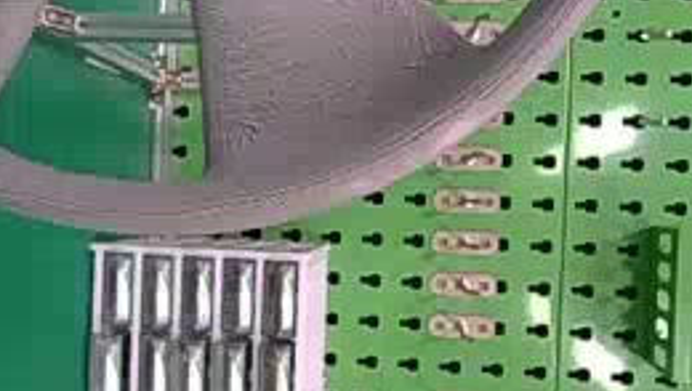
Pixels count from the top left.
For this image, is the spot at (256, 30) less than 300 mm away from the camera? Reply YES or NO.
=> YES
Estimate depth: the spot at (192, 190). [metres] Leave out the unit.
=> 0.154
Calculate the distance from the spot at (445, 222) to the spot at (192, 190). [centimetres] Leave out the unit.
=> 55.9
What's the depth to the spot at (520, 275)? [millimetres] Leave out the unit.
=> 676
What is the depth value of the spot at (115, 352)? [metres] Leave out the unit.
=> 0.557
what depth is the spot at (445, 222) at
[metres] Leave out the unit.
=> 0.688
